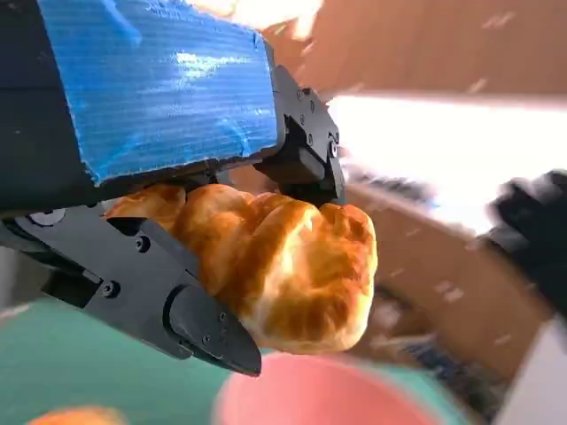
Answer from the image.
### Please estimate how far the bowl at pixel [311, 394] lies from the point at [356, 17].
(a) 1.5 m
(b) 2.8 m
b

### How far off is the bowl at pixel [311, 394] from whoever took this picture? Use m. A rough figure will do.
0.3 m

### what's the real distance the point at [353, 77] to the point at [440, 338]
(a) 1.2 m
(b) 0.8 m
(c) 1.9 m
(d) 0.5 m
c

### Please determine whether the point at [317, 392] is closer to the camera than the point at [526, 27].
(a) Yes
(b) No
a

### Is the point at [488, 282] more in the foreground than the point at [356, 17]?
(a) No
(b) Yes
b

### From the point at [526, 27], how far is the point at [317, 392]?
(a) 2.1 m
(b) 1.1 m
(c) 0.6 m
a

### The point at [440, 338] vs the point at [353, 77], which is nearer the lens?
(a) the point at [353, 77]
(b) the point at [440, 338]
b

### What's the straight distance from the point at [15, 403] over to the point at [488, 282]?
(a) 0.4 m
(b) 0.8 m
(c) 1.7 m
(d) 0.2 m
c

